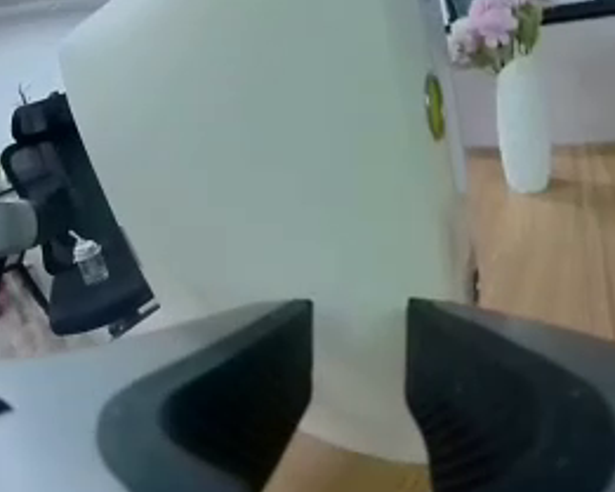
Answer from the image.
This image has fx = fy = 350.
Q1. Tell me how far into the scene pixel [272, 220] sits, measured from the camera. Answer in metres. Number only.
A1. 0.163

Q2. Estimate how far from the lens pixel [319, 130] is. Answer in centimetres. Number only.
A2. 12.5

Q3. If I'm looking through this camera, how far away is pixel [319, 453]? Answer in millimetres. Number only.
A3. 265

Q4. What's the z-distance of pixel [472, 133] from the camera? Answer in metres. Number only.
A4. 0.643

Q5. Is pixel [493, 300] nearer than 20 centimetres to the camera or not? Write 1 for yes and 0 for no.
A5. 0

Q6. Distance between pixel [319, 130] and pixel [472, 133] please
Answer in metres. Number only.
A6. 0.639

